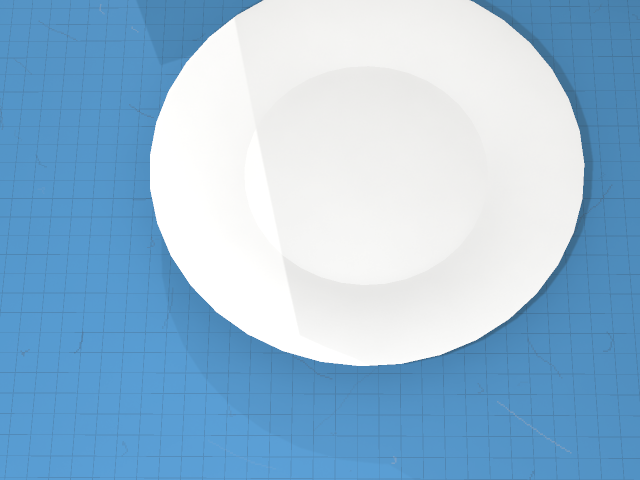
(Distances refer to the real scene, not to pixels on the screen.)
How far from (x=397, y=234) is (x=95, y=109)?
0.539 ft

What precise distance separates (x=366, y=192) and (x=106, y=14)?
0.168 metres

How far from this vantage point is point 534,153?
0.702m

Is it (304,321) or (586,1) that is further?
(586,1)

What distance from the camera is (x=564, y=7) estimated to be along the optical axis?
748 mm

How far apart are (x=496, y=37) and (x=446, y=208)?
92 millimetres

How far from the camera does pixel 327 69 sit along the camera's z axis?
73.2 centimetres

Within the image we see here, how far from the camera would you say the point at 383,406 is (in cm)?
66.6

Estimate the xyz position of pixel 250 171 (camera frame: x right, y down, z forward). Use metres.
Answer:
(-0.034, -0.033, 0.710)

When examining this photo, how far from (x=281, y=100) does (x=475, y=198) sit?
0.354 feet

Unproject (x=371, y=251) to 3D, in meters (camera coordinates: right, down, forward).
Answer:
(0.024, 0.005, 0.692)

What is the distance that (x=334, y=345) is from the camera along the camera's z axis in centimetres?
66.2

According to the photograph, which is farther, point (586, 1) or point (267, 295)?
point (586, 1)

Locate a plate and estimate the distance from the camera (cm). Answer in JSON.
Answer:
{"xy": [366, 175], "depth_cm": 70.8}

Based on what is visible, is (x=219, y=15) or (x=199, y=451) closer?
(x=199, y=451)

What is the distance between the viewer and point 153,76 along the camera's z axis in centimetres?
73.7

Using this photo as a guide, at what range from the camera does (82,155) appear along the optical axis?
720 millimetres

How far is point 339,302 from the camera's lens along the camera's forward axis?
677 millimetres
